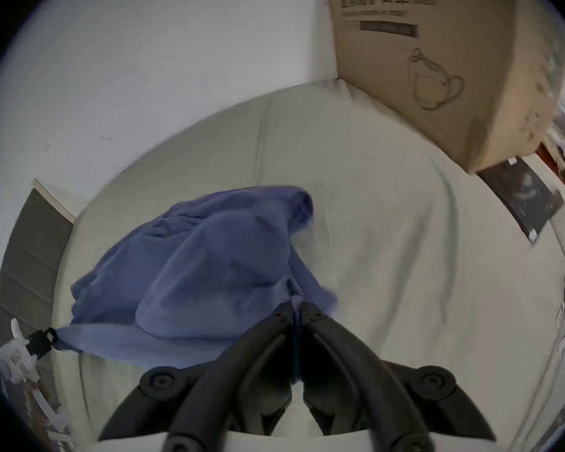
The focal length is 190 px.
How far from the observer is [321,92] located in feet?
1.526

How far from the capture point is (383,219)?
211 millimetres

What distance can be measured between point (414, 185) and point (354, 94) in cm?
37.1

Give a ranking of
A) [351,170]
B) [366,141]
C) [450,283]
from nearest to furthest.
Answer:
1. [450,283]
2. [351,170]
3. [366,141]

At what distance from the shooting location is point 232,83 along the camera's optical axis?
1.701 feet

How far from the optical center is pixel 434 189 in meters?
0.212

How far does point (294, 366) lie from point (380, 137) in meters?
0.367

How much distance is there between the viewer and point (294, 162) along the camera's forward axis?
0.305 m

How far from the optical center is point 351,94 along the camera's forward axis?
0.423m

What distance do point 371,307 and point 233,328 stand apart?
135 mm

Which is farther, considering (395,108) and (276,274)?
(395,108)

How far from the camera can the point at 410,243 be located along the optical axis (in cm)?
18.5

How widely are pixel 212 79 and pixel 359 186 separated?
60.7 centimetres

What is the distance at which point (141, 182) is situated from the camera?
1.497 feet

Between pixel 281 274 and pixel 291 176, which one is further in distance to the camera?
pixel 291 176

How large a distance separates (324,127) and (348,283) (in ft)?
1.007

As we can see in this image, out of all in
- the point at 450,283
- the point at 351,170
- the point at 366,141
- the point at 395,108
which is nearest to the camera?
the point at 450,283

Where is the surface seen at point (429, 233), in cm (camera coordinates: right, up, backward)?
(17.7, -0.9, -18.4)

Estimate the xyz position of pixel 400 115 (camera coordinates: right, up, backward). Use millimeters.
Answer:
(267, 257, -331)

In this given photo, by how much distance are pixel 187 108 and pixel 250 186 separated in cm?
51.8

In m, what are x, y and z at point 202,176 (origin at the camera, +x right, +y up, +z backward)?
(-0.162, 0.098, -0.356)

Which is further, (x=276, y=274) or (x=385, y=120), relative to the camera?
(x=385, y=120)

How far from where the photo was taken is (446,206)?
194 mm
